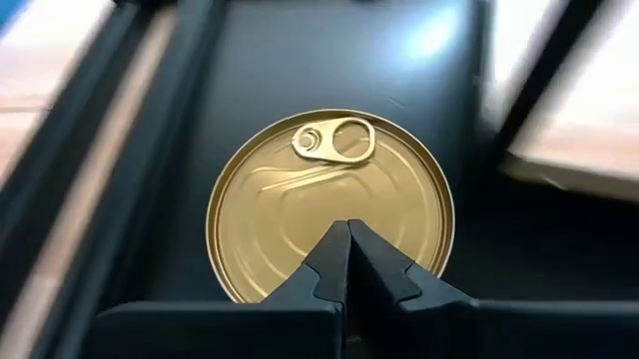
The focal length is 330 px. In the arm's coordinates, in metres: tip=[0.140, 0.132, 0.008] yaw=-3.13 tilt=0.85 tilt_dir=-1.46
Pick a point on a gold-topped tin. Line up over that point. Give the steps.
Gold-topped tin: at (331, 203)
Spot straight below the gripper: (352, 250)
Offset right in the image ≈ -0.006 m
Offset up in the image ≈ 0.014 m
Image right, in the arm's axes = (cos(yaw), sin(yaw)) = (cos(-3.13), sin(-3.13)) = (-1.000, -0.012)
Image up, in the arm's axes = (-sin(yaw), cos(yaw)) = (0.012, -1.000)
Move = offset right · image right + offset up · image up = -0.006 · (-1.000, -0.012) + 0.014 · (0.012, -1.000) = (0.006, -0.014) m
Target = tip + move = (0.140, 0.132) + (0.006, -0.014) = (0.146, 0.118) m
Length of the move = √(0.006² + (-0.014)²) = 0.015 m
Already lined up (within 0.02 m)? 0.015 < 0.02, so yes
